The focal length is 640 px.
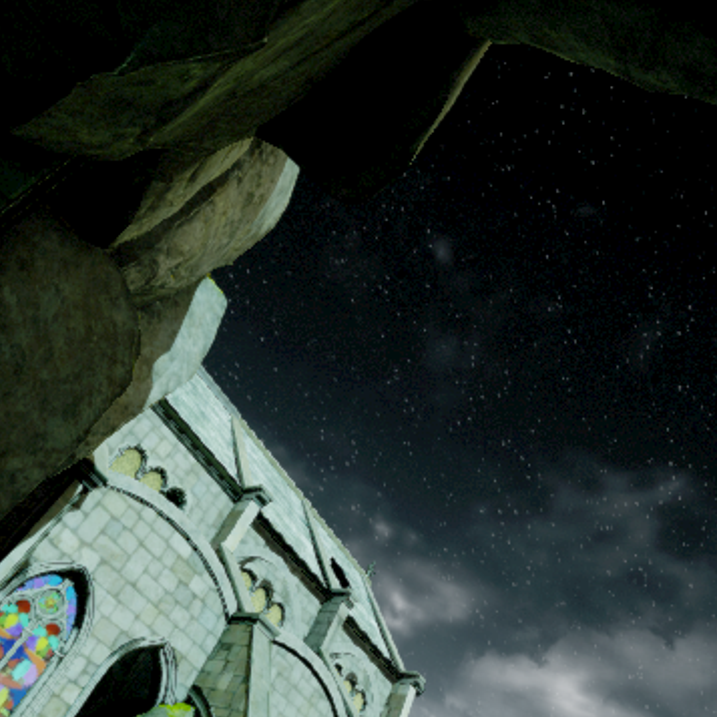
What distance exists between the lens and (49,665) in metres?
12.5

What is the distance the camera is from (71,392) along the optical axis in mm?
7574

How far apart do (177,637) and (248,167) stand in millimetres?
10886

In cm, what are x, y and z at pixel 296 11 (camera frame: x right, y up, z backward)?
(-32, 166, -347)

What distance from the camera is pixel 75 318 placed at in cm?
743

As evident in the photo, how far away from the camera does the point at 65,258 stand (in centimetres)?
714

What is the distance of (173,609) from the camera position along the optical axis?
49.1ft

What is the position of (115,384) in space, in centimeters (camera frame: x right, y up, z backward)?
(-322, -40, -844)

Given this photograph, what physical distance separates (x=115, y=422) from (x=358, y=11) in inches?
322

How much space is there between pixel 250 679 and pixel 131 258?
9.95 metres

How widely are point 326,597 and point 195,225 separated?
17.9 m

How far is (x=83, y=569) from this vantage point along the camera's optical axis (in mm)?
13478

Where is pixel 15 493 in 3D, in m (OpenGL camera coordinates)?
(-3.93, -1.56, -7.06)

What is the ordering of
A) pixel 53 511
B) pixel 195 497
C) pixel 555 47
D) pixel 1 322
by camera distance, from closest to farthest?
pixel 555 47
pixel 1 322
pixel 53 511
pixel 195 497

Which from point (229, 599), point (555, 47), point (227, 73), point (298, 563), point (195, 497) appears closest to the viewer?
point (555, 47)

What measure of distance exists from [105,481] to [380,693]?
692 inches

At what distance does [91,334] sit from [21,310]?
1.29m

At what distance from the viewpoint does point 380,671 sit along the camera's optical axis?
84.0 feet

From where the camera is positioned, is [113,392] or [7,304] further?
[113,392]

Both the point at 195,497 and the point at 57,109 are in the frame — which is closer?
the point at 57,109

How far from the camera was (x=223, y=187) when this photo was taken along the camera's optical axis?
1072 centimetres

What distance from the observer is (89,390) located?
789 centimetres

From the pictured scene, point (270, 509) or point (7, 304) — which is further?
point (270, 509)
